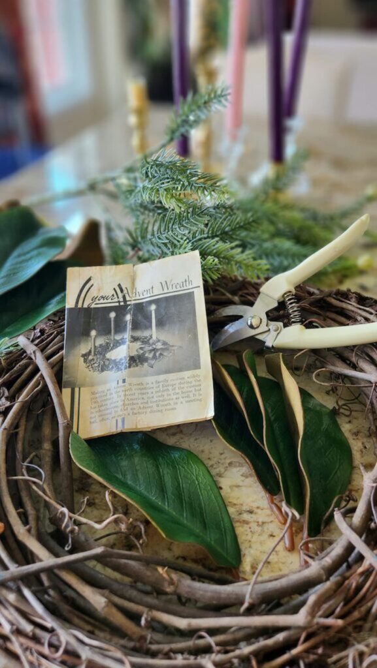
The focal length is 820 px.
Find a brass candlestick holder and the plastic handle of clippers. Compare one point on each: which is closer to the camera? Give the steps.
Brass candlestick holder: at (138, 113), depth ≈ 109.8 cm
Plastic handle of clippers: at (315, 261), depth ≈ 68.1 cm
Comparison: 68.1 < 109.8
Closer: plastic handle of clippers
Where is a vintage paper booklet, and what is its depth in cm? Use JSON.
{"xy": [136, 347], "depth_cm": 68.0}
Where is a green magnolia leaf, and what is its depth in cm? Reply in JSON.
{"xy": [315, 447], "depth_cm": 63.6}
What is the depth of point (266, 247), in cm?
83.0
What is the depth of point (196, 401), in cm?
64.8
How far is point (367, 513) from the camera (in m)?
0.573
